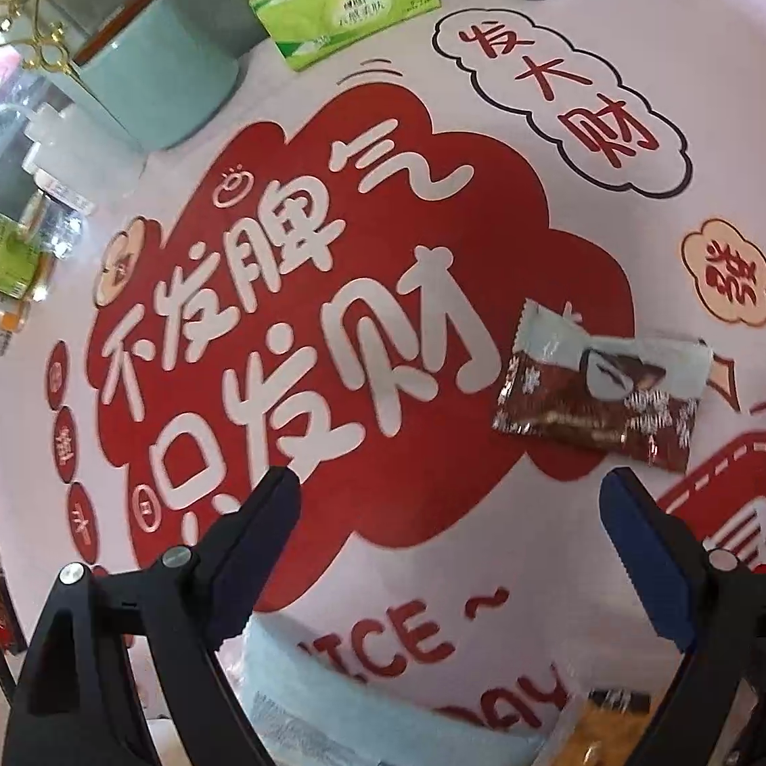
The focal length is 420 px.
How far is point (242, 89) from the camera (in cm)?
26.3
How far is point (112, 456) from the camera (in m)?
0.21
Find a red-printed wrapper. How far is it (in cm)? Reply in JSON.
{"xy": [600, 392], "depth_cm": 14.6}
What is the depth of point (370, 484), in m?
0.17
